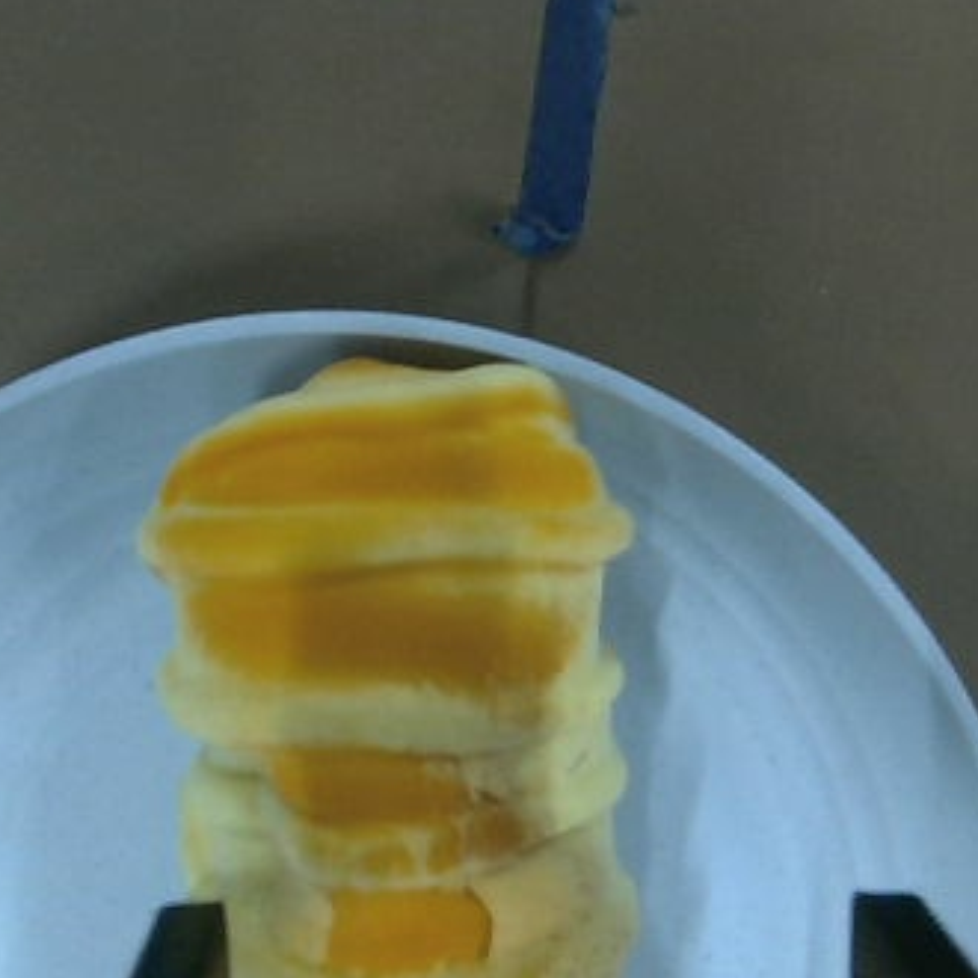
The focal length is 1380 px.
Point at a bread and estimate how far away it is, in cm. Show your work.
Pixel: (383, 635)
Edge pixels: (191, 773), (624, 760)
Span in pixels = √((624 − 191)² + (773 − 760)²) = 433 px
True span ≈ 5.9 cm
Depth = focal length × true span ÷ span in pixels = 1380 × 5.9 ÷ 433 = 18.8 cm
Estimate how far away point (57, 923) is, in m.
0.224
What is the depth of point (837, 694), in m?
0.204
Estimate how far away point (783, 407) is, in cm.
21.4
